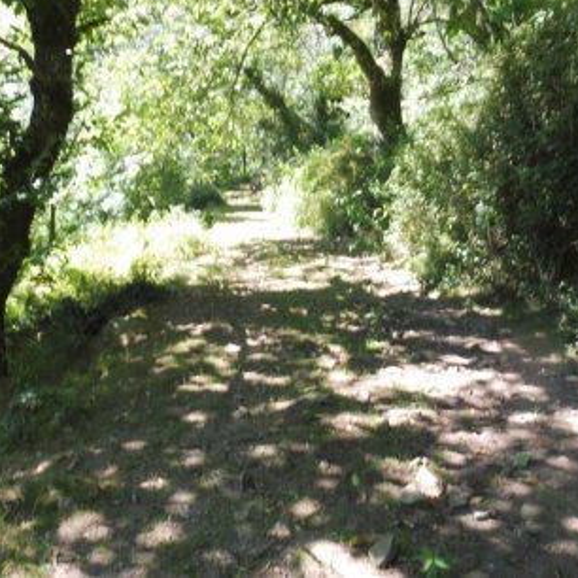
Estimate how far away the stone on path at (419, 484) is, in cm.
354.3
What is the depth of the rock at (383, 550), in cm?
306.7
